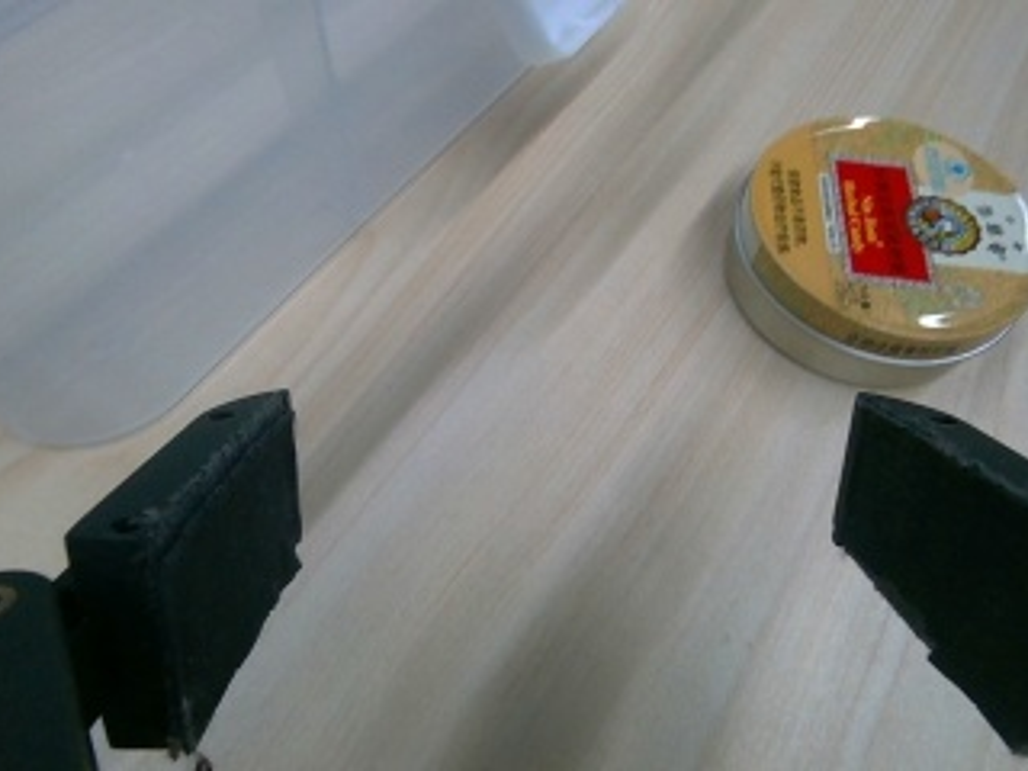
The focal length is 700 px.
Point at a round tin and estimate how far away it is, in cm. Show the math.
Position in the image: (888, 245)
Opposite edges: (745, 186), (1013, 320)
Size in the image = sqrt((1013 - 745)^2 + (320 - 186)^2) = 300 px
Physical size ≈ 6.6 cm
Distance from the camera = focal length * physical size / size in the image = 700 * 6.6 / 300 = 15.4 cm
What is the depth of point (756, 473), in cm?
16.1
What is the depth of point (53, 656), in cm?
5.5
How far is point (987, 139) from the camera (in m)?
0.215
